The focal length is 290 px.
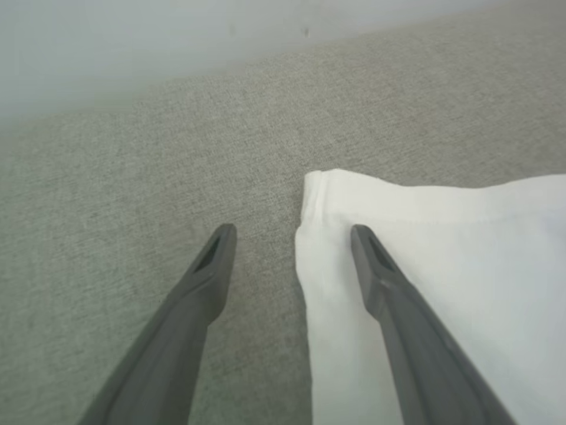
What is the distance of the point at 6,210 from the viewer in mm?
117

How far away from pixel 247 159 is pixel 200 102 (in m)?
0.05

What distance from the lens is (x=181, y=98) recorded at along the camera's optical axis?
151 millimetres

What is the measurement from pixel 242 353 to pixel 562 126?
211mm

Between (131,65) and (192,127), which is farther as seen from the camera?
(131,65)

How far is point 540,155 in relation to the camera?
145 mm

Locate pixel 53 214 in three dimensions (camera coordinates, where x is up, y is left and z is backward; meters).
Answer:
(-0.001, 0.093, -0.114)

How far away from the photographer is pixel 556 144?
0.15 meters

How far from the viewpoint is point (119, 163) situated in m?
0.13

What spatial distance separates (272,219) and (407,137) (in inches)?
3.15

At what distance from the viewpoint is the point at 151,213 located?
117mm

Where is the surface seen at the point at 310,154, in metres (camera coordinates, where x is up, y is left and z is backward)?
(0.026, -0.013, -0.132)

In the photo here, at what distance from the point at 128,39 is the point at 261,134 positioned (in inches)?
8.27

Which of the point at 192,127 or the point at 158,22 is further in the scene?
the point at 158,22

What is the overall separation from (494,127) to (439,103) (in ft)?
0.10

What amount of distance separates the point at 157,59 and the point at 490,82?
0.28 m

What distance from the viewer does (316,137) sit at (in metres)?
0.14

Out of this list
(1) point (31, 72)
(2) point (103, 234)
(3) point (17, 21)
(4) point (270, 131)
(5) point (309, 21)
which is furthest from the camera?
(5) point (309, 21)

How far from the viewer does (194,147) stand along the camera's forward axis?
135 mm

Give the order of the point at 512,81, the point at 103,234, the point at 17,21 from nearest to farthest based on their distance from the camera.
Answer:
the point at 103,234
the point at 512,81
the point at 17,21

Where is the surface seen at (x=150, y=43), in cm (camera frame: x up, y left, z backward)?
(15.9, 12.5, -26.3)

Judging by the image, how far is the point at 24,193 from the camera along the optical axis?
0.396 feet

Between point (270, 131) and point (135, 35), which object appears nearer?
point (270, 131)
